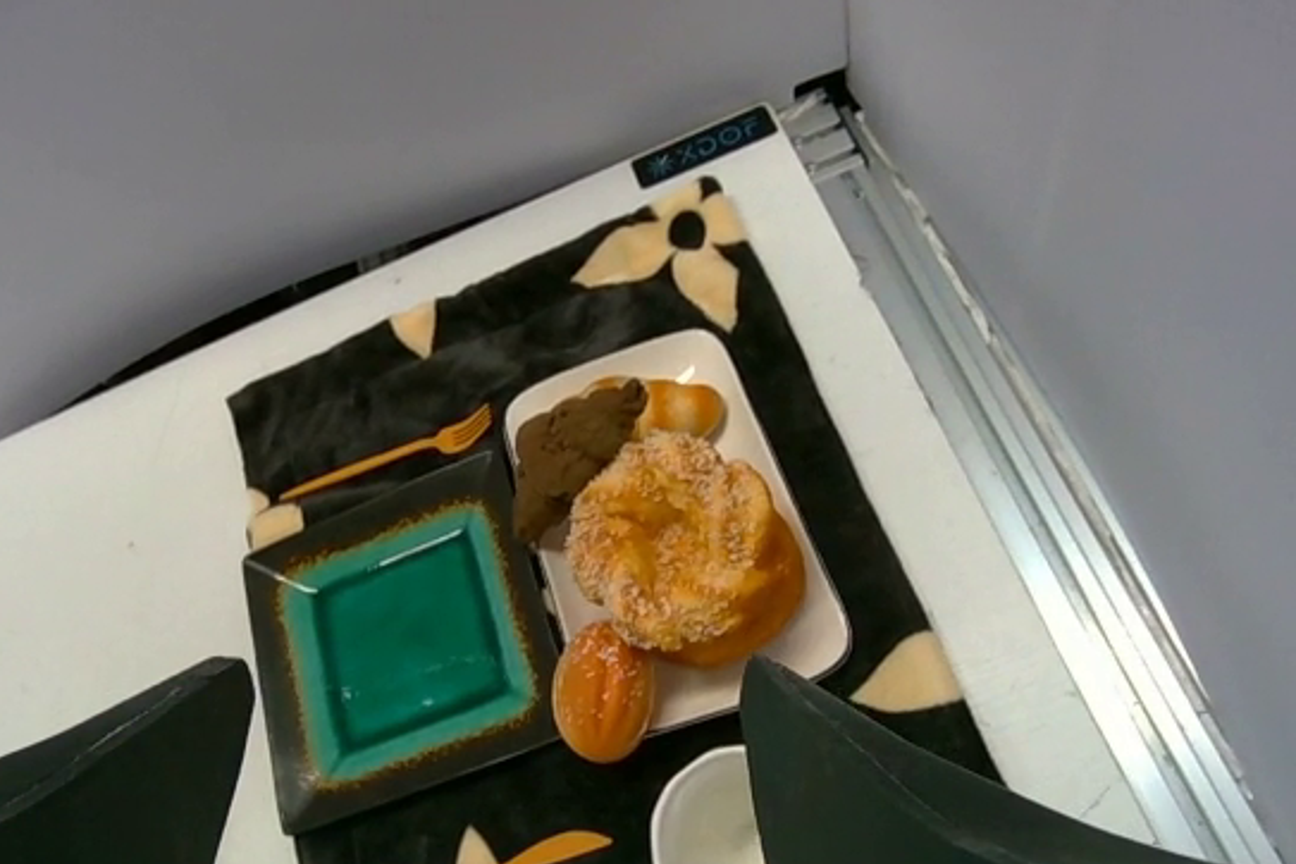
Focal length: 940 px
Prompt: Where would you grab the teal square plate @ (402, 631), its right or left side, to pull it out toward the nearest side edge of the image?
Response: left

Prompt: If this photo were cut into a left photo and a right photo, which one, right or left, would the teal square plate @ (402, 631) mostly be missing from?
Response: right

